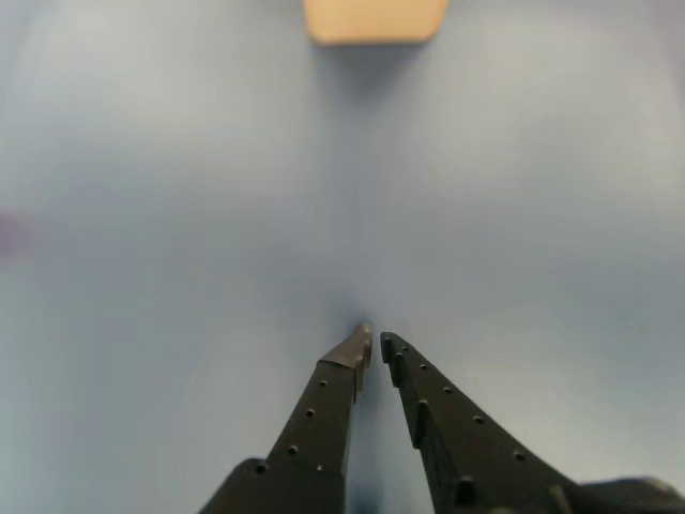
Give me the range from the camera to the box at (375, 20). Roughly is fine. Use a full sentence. In this image, the depth of the box at (375, 20) is roughly 0.15 meters.
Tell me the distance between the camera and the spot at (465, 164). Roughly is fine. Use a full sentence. In camera coordinates, the spot at (465, 164) has a depth of 0.15 meters.
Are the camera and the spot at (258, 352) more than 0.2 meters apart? nope
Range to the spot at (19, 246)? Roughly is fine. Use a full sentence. The spot at (19, 246) appears at a camera distance of 0.16 meters.
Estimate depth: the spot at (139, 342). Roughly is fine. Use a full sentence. The distance from the camera to the spot at (139, 342) comes out to 0.15 meters.
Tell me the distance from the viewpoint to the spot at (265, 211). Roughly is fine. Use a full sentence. The distance between the lens and the spot at (265, 211) is 0.16 meters.
